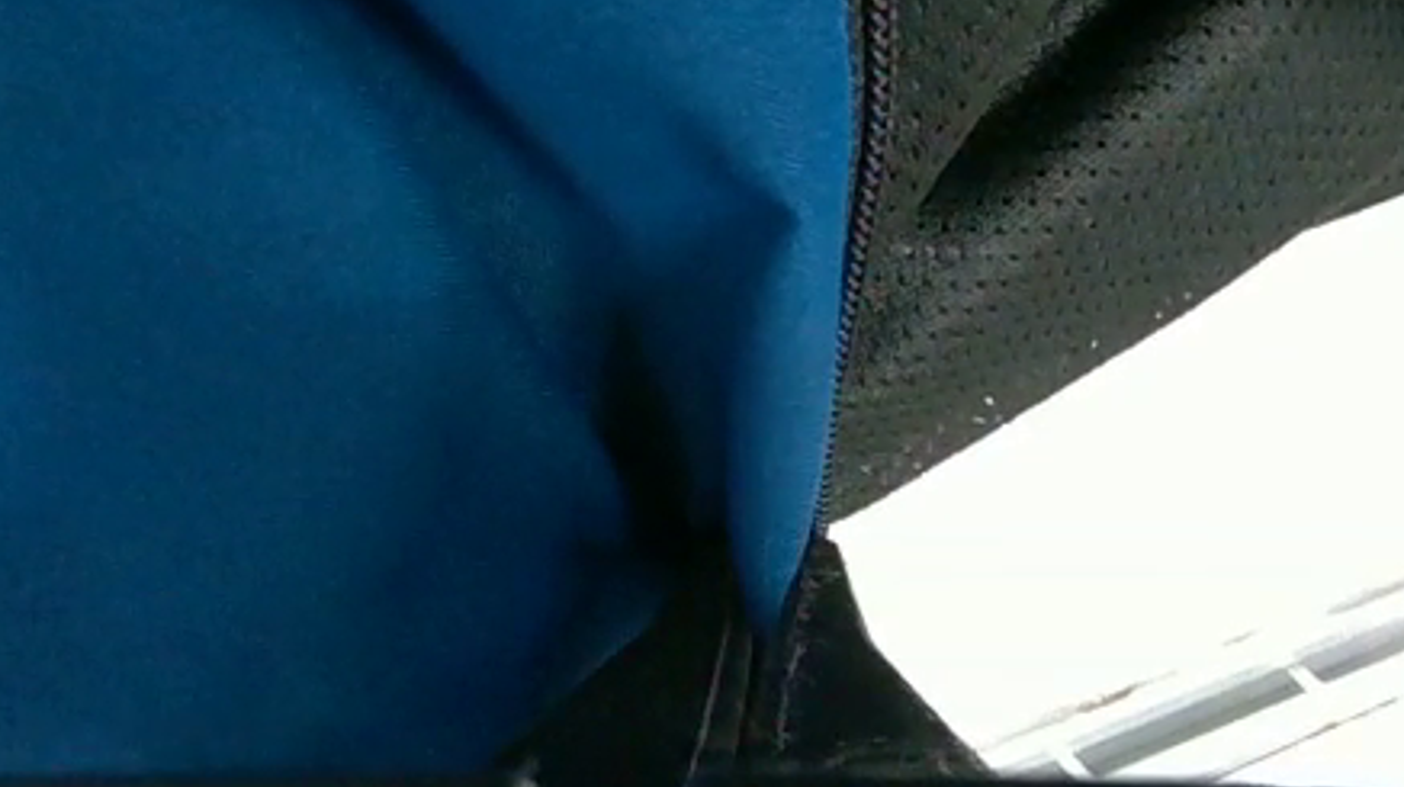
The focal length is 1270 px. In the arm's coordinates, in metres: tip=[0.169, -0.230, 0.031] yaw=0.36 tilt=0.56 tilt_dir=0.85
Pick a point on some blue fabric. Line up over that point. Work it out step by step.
Blue fabric: pixel (239, 313)
Going straight down, the gripper lands at: (742, 516)
Error right in the picture ≈ -0.048 m
Error up in the picture ≈ 0.043 m
Picture right, in the arm's axes = (cos(yaw), sin(yaw)) = (cos(0.36), sin(0.36)) = (0.936, 0.352)
Picture up, in the arm's axes = (-sin(yaw), cos(yaw)) = (-0.352, 0.936)
Move = error right × picture right + error up × picture up = -0.048 × (0.936, 0.352) + 0.043 × (-0.352, 0.936) = (-0.060, 0.023) m
New position = tip + move = (0.169, -0.230) + (-0.060, 0.023) = (0.109, -0.207) m
Distance to move = √((-0.060)² + 0.023²) = 0.064 m
Lined up before the move (within 0.02 m)? 0.064 ≥ 0.02, so no
